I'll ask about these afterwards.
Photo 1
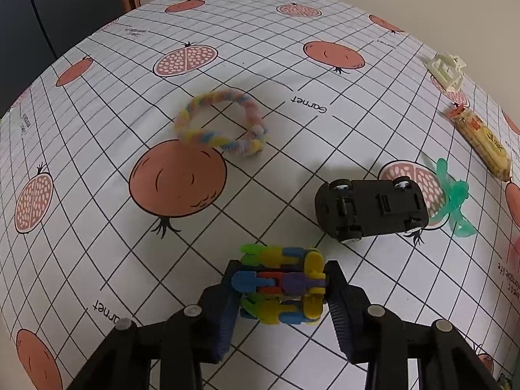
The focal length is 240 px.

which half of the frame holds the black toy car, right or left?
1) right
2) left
1) right

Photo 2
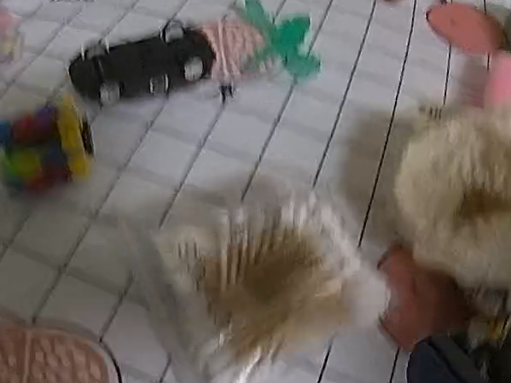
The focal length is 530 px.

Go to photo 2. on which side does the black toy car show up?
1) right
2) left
2) left

